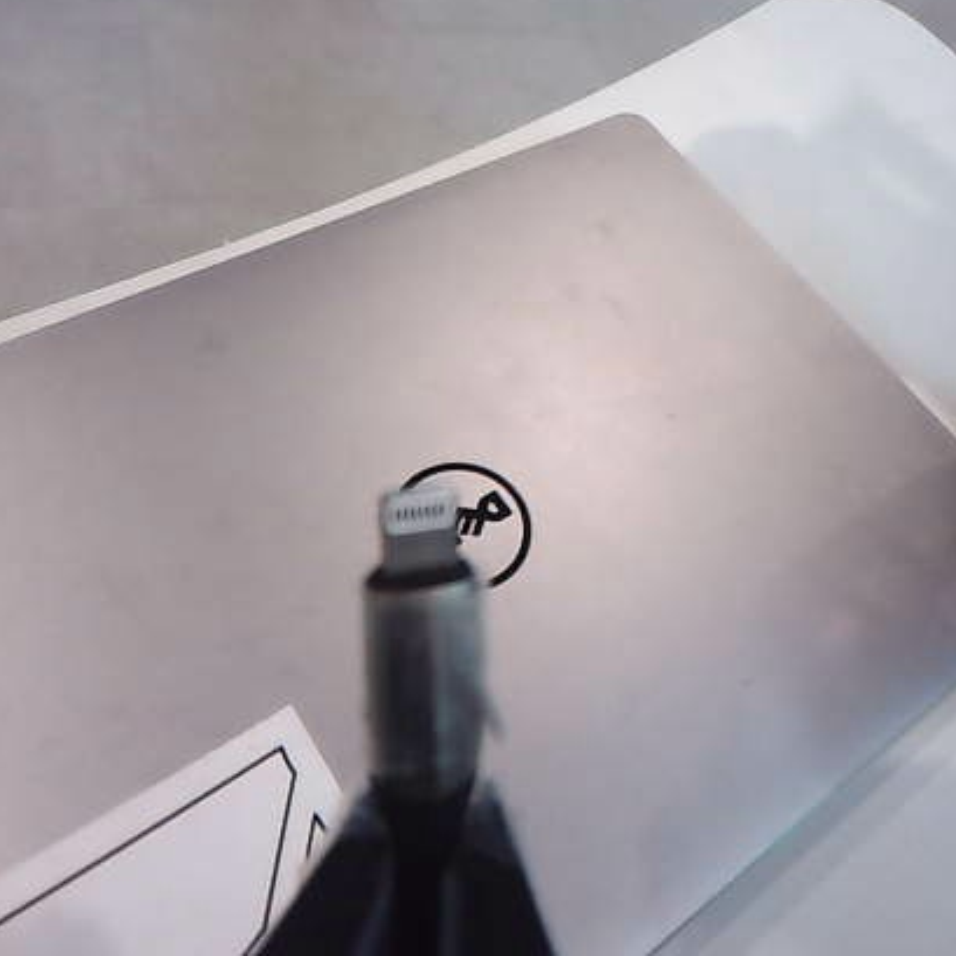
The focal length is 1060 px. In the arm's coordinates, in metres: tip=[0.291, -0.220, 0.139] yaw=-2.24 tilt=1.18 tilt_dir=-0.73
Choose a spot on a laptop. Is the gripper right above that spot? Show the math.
Laptop: at (73, 552)
Spot straight below the gripper: (428, 823)
Offset right in the picture ≈ -0.086 m
Offset up in the picture ≈ 0.105 m
Picture right, in the arm's axes = (cos(yaw), sin(yaw)) = (cos(-2.24), sin(-2.24)) = (-0.620, -0.784)
Picture up, in the arm's axes = (-sin(yaw), cos(yaw)) = (0.784, -0.620)
Move = offset right × picture right + offset up × picture up = -0.086 × (-0.620, -0.784) + 0.105 × (0.784, -0.620) = (0.136, 0.002) m
Goal = tip + move = (0.291, -0.220) + (0.136, 0.002) = (0.427, -0.218) m
Distance to move = √(0.136² + 0.002²) = 0.136 m
Lined up (within 0.02 m)? 0.136 ≥ 0.02, so no
